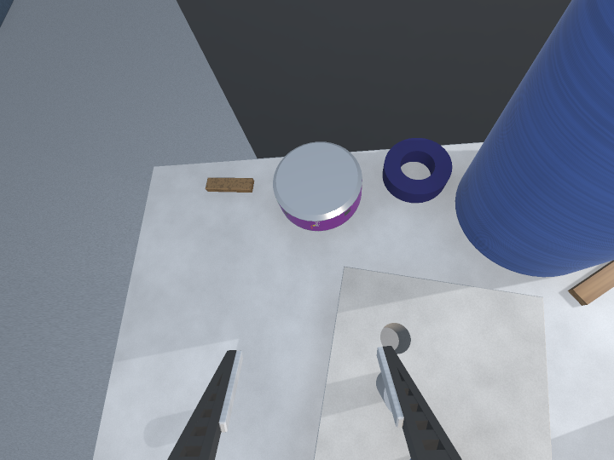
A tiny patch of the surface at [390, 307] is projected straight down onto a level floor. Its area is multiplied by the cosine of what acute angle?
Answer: 0°
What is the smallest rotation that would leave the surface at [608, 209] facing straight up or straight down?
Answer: 89°
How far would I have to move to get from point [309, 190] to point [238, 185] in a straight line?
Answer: 8.9 centimetres
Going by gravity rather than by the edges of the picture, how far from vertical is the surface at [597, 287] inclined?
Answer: 90°
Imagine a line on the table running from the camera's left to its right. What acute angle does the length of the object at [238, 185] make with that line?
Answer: 5°
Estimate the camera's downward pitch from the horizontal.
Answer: 68°
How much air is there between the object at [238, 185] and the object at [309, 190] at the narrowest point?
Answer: 3.0 centimetres
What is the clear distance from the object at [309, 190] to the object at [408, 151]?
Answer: 2.3 centimetres
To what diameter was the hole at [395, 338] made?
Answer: 2.0 centimetres
